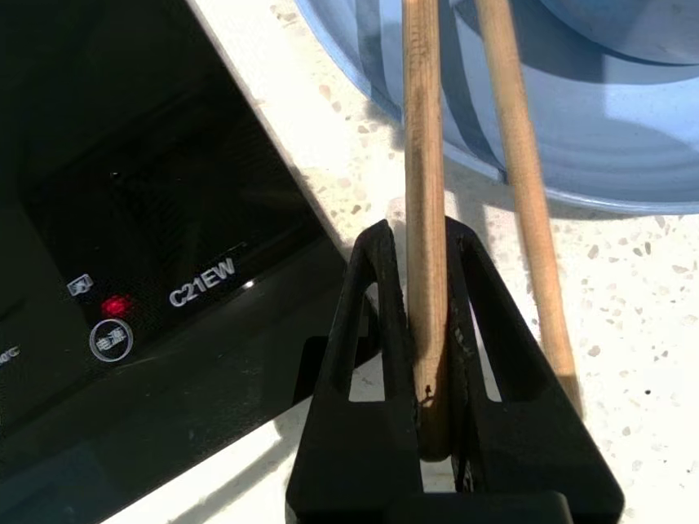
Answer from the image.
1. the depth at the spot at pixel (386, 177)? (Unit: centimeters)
I'd say 16 centimeters.
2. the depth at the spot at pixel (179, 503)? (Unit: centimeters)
16 centimeters from the camera.
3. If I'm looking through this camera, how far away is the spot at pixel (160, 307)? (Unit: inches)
It's about 6 inches away.
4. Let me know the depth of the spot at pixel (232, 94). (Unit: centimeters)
Depth: 16 centimeters.
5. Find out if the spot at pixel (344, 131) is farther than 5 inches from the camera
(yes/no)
yes
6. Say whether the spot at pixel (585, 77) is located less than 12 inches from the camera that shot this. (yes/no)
yes
